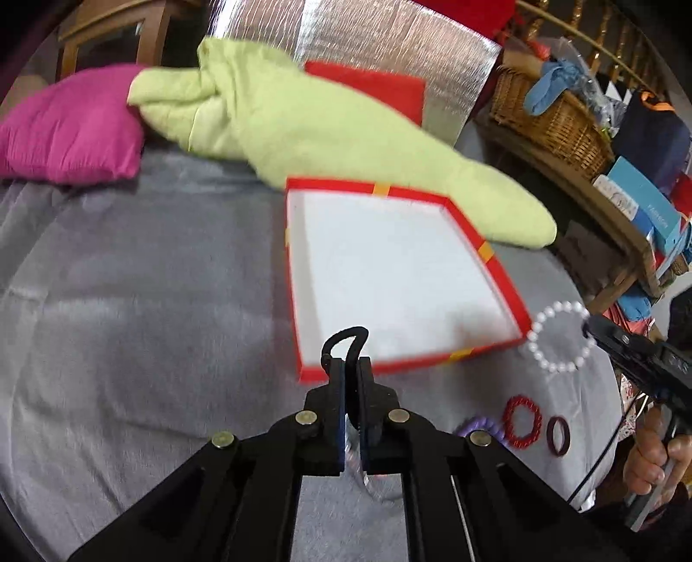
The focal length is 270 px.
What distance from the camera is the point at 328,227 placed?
0.32m

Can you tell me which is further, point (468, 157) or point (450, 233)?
point (468, 157)

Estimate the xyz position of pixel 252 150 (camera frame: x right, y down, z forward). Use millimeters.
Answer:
(-121, -190, 291)

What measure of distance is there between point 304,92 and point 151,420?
1.327 ft

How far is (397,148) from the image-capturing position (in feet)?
1.14

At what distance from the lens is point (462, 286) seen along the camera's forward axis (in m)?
0.32

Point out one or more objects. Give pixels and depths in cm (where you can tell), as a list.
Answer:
- grey blanket (129, 311): 17.9 cm
- red bead bracelet (523, 419)
- black band (344, 340)
- red box (402, 277): 29.7 cm
- green pillow (324, 126): 30.2 cm
- dark red ring (558, 435)

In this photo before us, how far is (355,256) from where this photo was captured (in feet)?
0.98

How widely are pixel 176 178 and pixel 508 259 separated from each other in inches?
23.85

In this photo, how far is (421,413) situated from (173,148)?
0.49 m

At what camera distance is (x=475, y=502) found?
0.05 metres

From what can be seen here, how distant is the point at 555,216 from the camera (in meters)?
0.78

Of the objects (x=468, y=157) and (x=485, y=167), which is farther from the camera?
(x=468, y=157)

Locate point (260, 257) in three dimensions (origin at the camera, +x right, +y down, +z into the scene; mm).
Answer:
(-90, -42, 268)

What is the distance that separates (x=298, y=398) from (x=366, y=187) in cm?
30.4

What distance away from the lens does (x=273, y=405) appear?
17.5 centimetres

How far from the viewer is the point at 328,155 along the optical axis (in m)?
0.33
